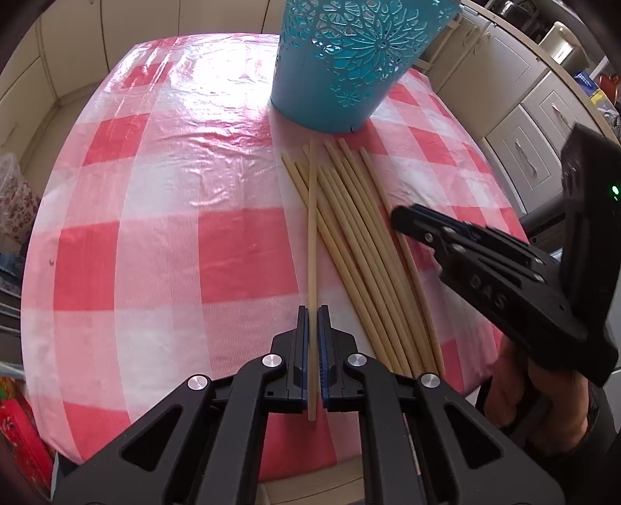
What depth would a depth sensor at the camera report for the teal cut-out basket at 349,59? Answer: 0.119 metres
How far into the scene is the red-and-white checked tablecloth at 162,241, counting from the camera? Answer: 0.121 metres
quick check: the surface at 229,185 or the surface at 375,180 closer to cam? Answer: the surface at 229,185
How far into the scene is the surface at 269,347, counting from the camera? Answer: 0.117 metres
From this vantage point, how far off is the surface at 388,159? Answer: 0.203 metres
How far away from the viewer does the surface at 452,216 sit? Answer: 0.197 metres
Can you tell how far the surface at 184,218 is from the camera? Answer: 0.130 metres
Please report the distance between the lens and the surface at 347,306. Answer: 0.138 metres
